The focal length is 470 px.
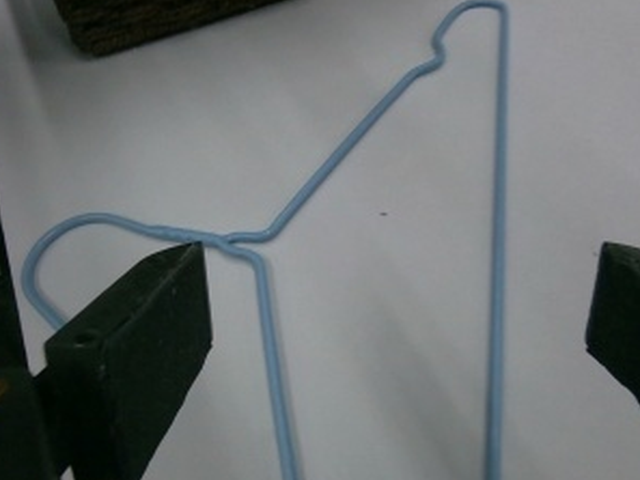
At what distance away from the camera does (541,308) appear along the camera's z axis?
17.7 cm

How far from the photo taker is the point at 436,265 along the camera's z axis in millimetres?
191

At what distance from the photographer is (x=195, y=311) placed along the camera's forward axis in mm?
91

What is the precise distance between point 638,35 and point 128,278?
1.012 ft

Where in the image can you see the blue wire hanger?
(498, 196)

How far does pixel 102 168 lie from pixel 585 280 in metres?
0.226

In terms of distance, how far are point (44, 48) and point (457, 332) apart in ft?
0.954

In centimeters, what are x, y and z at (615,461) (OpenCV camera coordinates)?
(9.7, 7.3, 14.7)

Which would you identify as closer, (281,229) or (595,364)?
(595,364)

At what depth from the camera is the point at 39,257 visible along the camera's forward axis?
0.212 metres

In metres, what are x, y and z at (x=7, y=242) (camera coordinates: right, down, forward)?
(-0.138, 0.001, 0.217)

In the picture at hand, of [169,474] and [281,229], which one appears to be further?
[281,229]

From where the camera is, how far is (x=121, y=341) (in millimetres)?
68

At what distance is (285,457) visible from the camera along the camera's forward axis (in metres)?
0.158

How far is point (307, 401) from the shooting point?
0.549 ft

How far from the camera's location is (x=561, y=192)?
0.205 meters

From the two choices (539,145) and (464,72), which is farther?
(464,72)

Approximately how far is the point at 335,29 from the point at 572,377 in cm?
23.0
